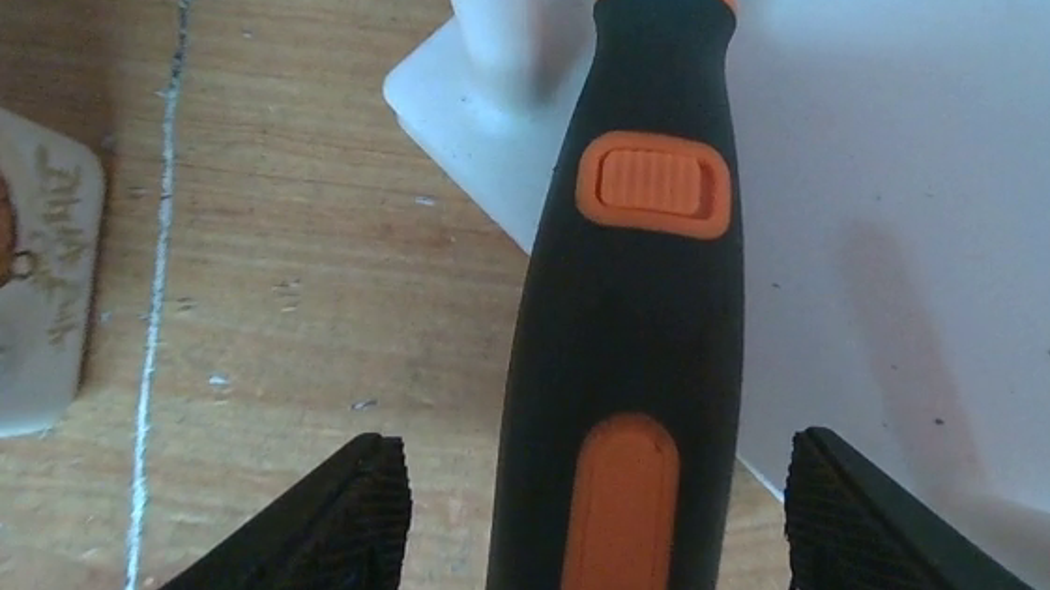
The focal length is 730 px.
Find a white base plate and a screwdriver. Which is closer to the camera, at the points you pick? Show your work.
White base plate: pixel (57, 177), depth ≈ 13.4 cm
Screwdriver: pixel (622, 401), depth ≈ 9.9 cm
Comparison: 9.9 < 13.4
Closer: screwdriver
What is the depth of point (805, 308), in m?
0.140
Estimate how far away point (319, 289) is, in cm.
15.1
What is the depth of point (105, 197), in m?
0.153
